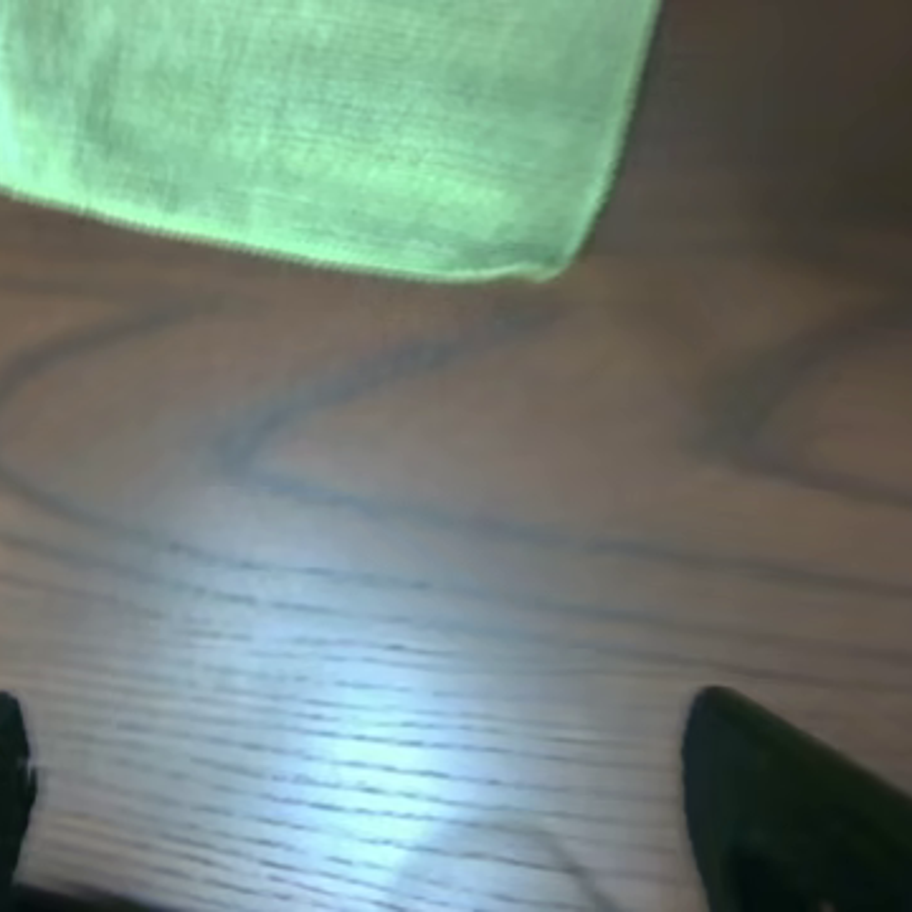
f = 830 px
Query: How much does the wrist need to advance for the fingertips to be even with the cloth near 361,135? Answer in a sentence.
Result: Counting only the direction the gripper points, the cloth near 361,135 is ahead of the jaw tips by 17.0 centimeters.
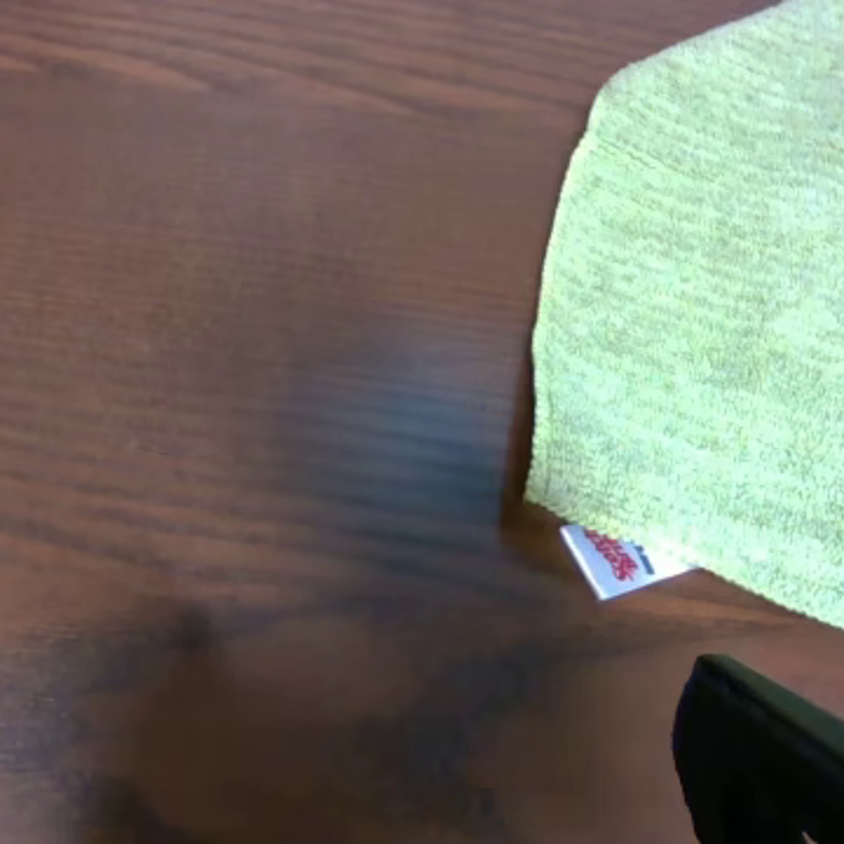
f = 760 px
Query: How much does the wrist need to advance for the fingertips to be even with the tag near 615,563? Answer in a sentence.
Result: Counting only the direction the gripper points, the tag near 615,563 is ahead of the jaw tips by 9.1 centimeters.
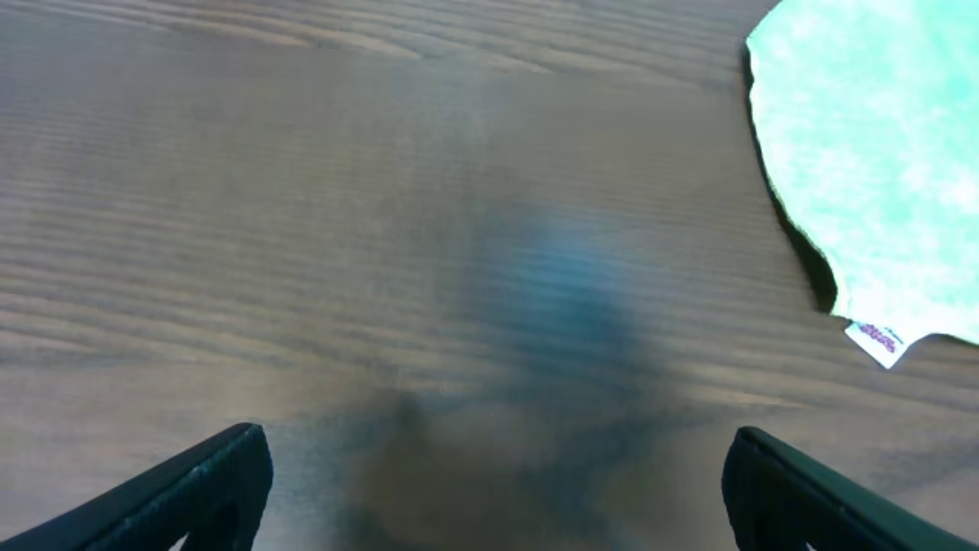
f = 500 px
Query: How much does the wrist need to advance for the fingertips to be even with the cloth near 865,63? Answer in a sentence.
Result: Counting only the direction the gripper points, the cloth near 865,63 is ahead of the jaw tips by 26.3 centimeters.
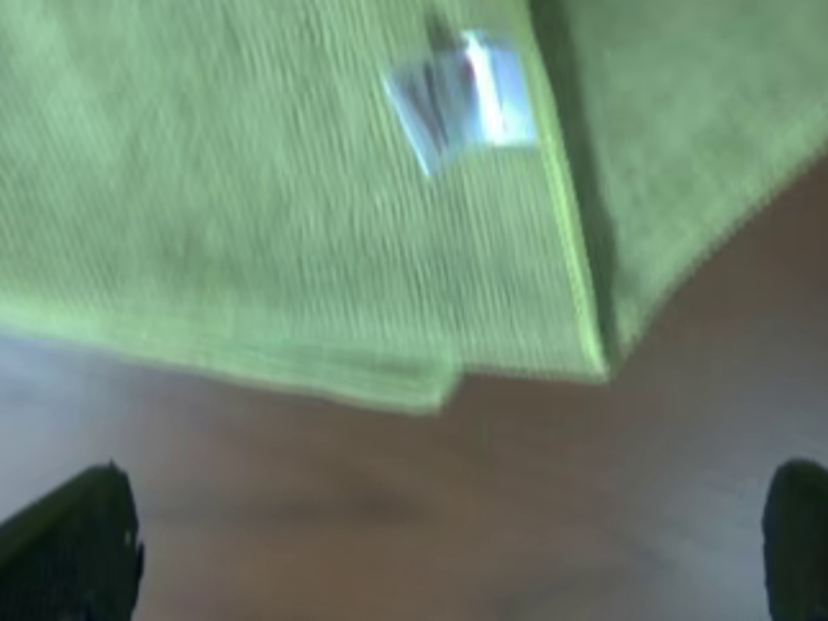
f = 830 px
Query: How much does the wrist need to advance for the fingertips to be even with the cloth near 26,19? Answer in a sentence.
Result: Counting only the direction the gripper points, the cloth near 26,19 is ahead of the jaw tips by 9.7 centimeters.
